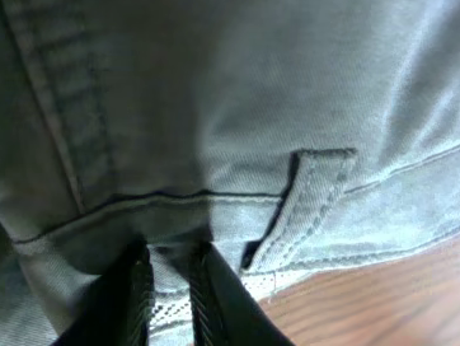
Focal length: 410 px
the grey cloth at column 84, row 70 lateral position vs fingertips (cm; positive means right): -1.6
